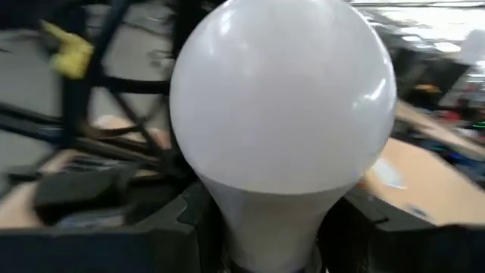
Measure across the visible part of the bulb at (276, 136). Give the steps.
True size ~ 5.3 cm
Opposite edges: (176, 136), (387, 136)
Size in the image = 387 - 176 = 211 px
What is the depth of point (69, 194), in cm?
11.3
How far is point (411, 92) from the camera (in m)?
3.045
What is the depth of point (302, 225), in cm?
6.9
